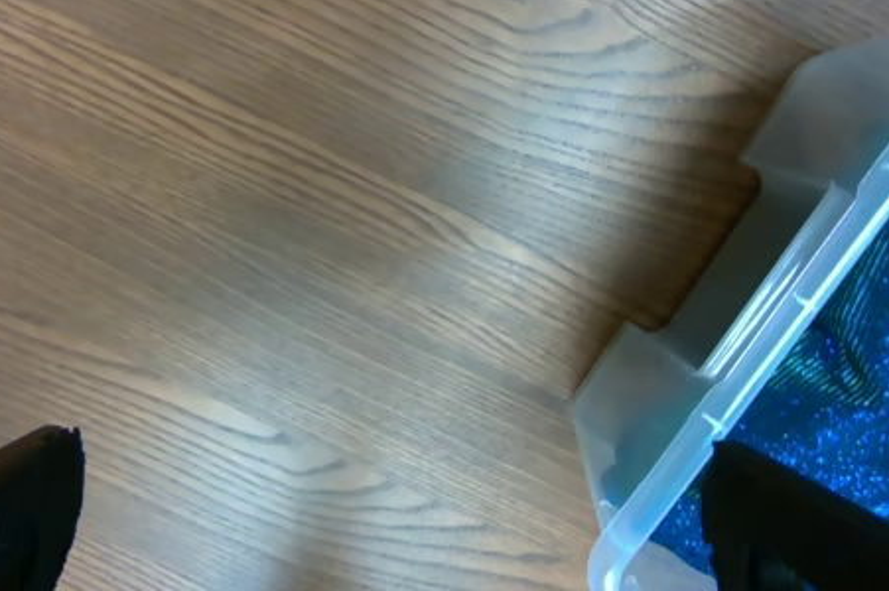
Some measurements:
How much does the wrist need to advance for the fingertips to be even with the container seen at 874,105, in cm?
16.8cm
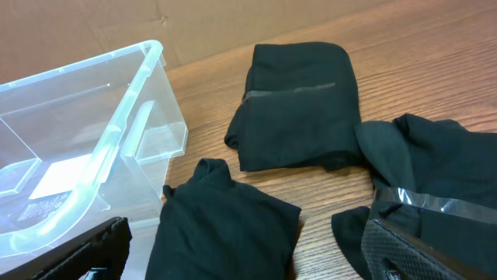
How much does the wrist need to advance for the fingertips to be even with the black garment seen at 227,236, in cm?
8.1cm
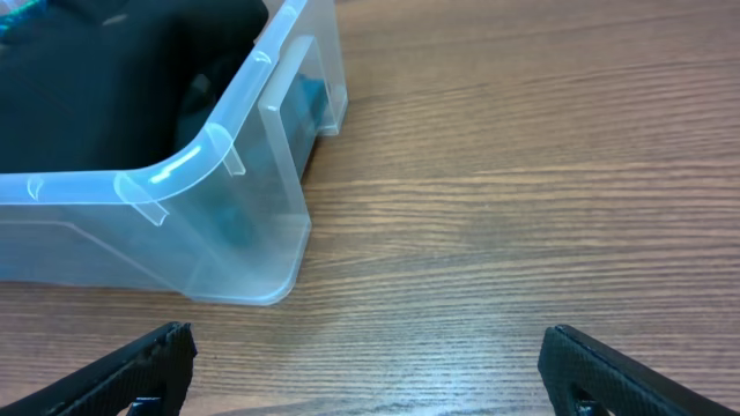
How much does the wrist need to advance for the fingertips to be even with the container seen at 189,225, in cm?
8.1cm
